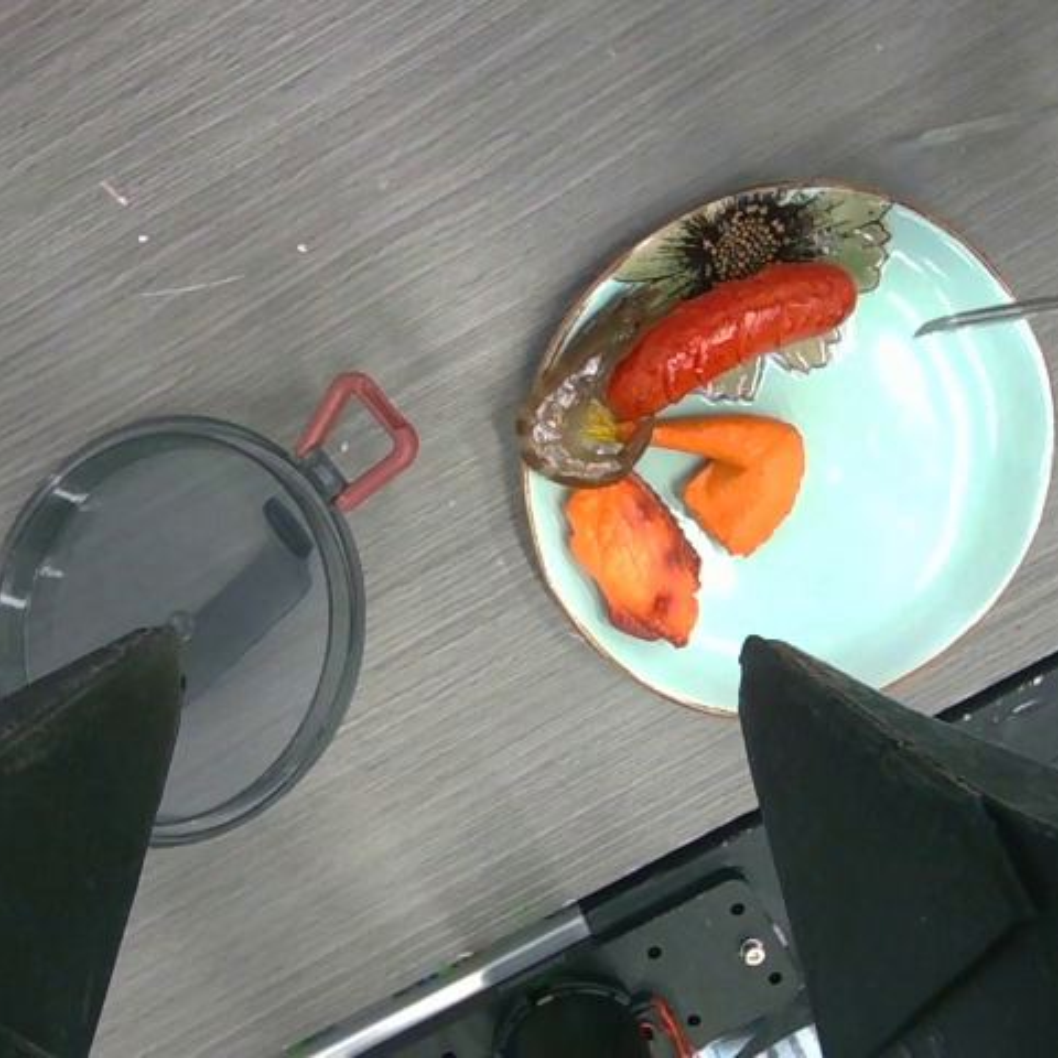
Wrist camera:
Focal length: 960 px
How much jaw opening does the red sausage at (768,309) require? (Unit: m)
0.026
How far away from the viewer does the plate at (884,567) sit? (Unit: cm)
37.5
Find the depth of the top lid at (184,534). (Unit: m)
0.358
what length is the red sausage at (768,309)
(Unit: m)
0.090
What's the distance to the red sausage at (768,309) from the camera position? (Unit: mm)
322
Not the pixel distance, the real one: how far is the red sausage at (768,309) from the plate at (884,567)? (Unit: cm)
12.1
